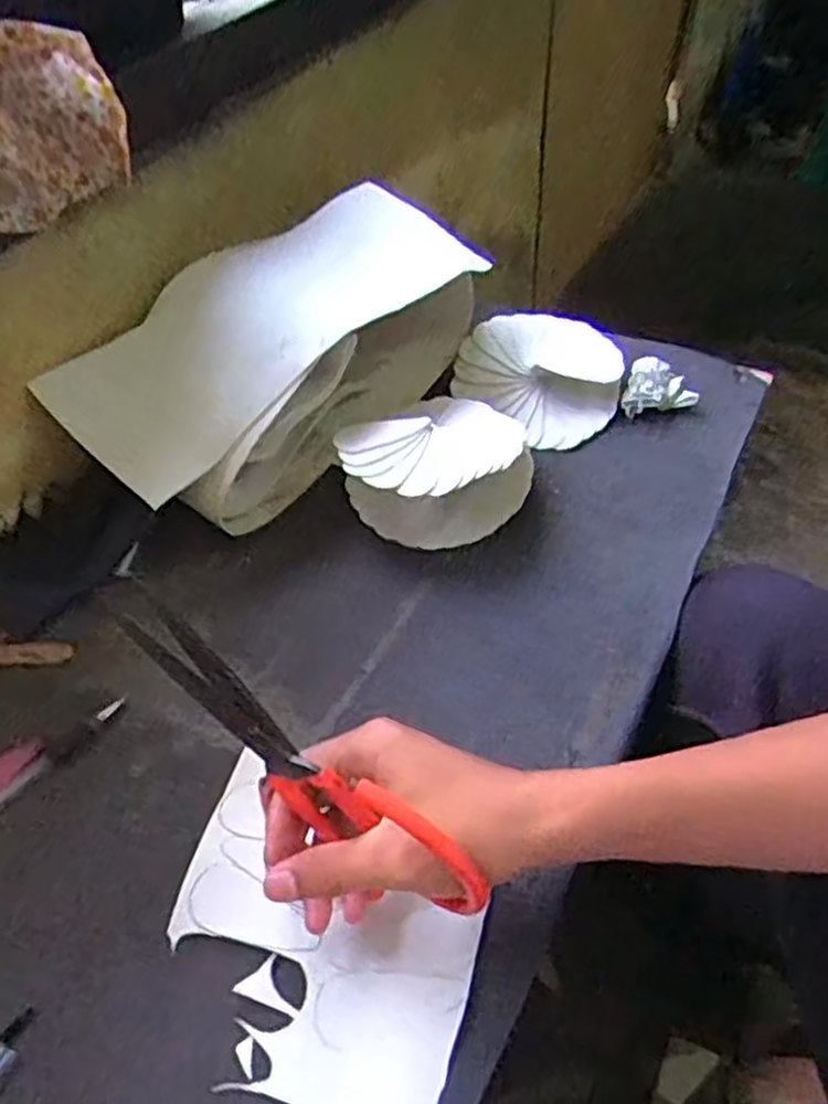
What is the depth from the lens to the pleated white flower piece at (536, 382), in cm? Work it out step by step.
Edge pixels: (449, 385), (621, 384)
True size across the line of sight ≈ 14.6 cm
Apparent size = √((621 - 449)² + (385 - 384)²) = 172 px
Focal length ≈ 800 px
Depth = focal length × true size / apparent size = 800 × 14.6 / 172 = 67.9 cm
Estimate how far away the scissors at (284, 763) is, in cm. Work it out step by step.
Edge pixels: (116, 617), (472, 914)
True size across the line of sight ≈ 20.1 cm
Apparent size = √((472 - 116)² + (914 - 617)²) = 464 px
Depth = focal length × true size / apparent size = 800 × 20.1 / 464 = 34.7 cm
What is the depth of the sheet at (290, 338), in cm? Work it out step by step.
Edge pixels: (117, 479), (434, 220)
True size across the line of sight ≈ 32.9 cm
Apparent size = √((434 - 117)² + (479 - 220)²) = 409 px
Depth = focal length × true size / apparent size = 800 × 32.9 / 409 = 64.4 cm
